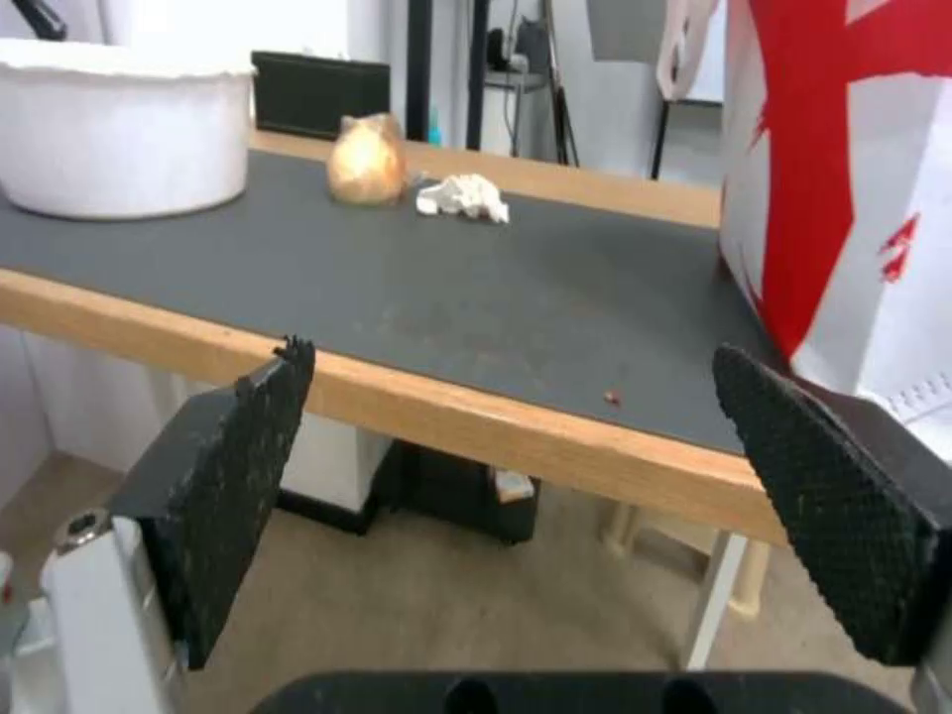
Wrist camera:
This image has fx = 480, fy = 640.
So how long's the crumpled white tissue seen at (463, 198)? Round it.
=> 9 cm
which of the white round bowl seen at (124, 139) and the crumpled white tissue seen at (463, 198) does the camera see from farther away
=> The crumpled white tissue
